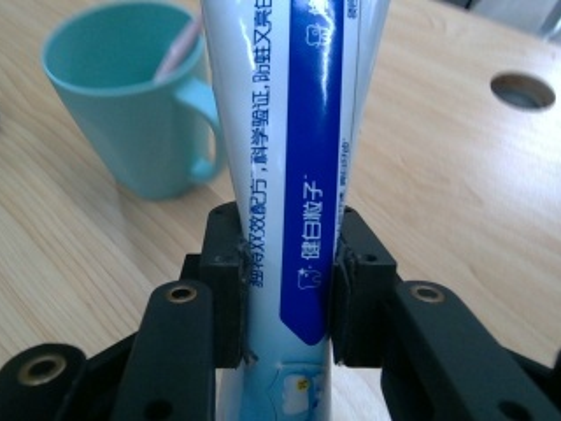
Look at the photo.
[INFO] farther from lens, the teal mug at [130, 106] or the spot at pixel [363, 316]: The teal mug at [130, 106]
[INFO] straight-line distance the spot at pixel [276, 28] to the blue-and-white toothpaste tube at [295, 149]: 23 millimetres
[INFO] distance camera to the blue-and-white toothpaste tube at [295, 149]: 76 millimetres
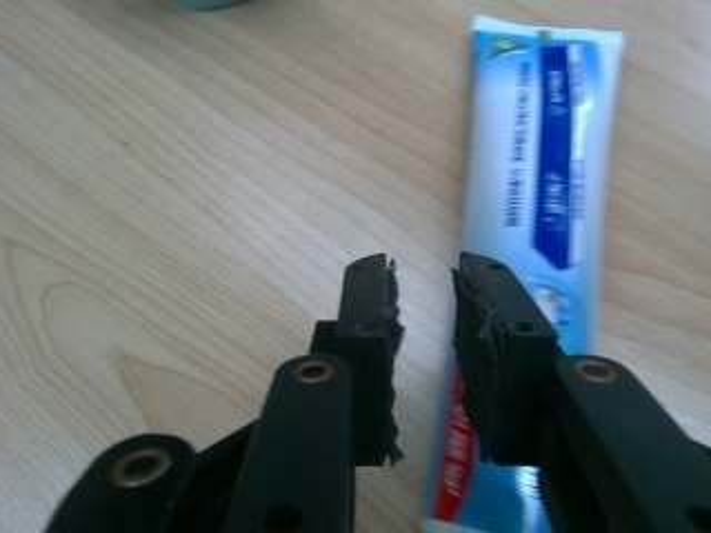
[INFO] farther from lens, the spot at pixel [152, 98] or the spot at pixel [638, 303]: The spot at pixel [152, 98]
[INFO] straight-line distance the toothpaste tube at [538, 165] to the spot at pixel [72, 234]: 170 millimetres
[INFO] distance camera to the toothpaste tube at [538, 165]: 154 millimetres
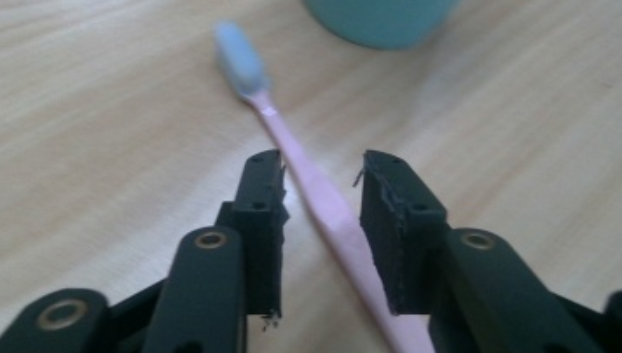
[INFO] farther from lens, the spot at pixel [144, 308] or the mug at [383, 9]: The mug at [383, 9]
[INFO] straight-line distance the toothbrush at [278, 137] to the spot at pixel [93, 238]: 72 millimetres
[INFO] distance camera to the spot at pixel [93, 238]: 119 millimetres
